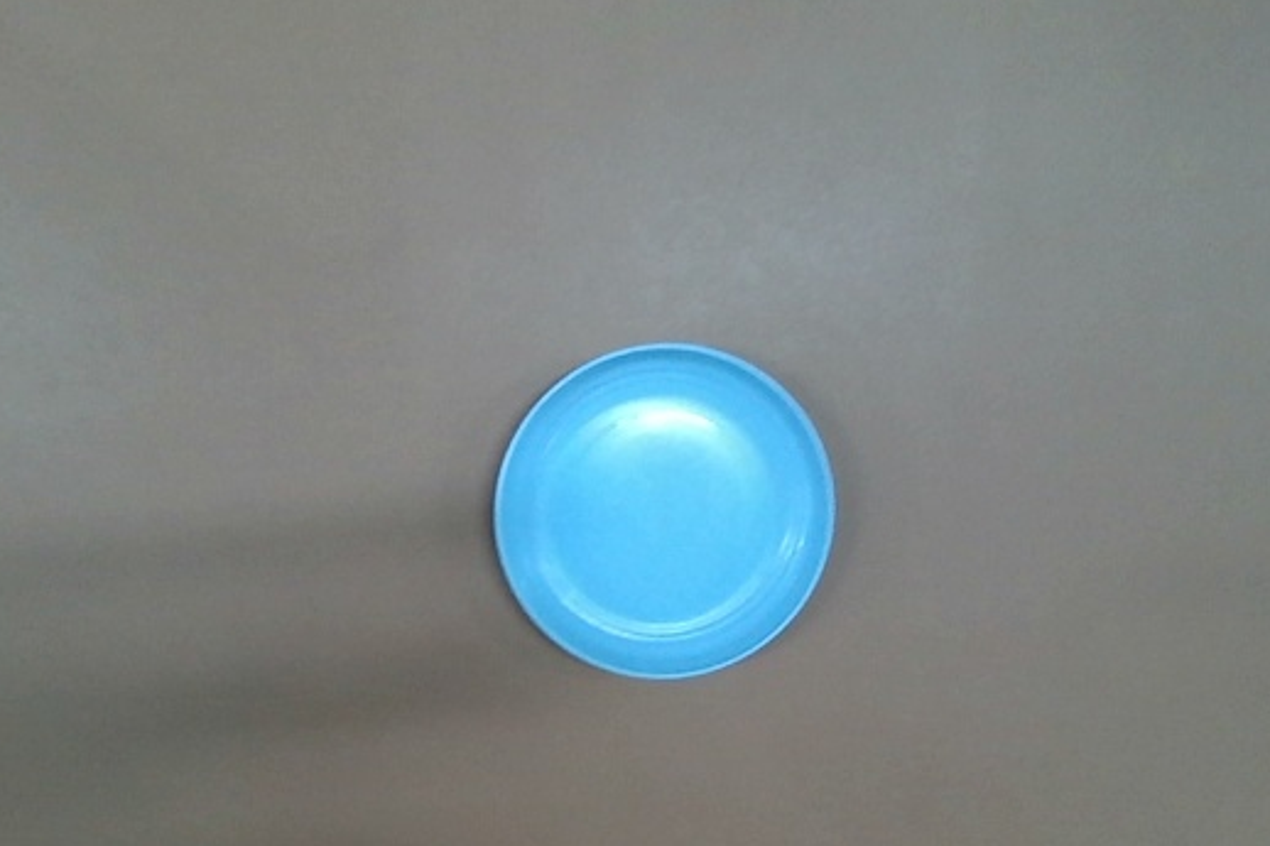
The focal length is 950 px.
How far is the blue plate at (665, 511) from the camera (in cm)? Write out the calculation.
Real size ≈ 19.9 cm
Opposite edges: (543, 632), (784, 391)
Apparent size = √((784 − 543)² + (632 − 391)²) = 341 px
Depth = focal length × real size ÷ apparent size = 950 × 19.9 ÷ 341 = 55.4 cm
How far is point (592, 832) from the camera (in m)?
0.614
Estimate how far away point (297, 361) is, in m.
0.560
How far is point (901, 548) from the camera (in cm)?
58.2
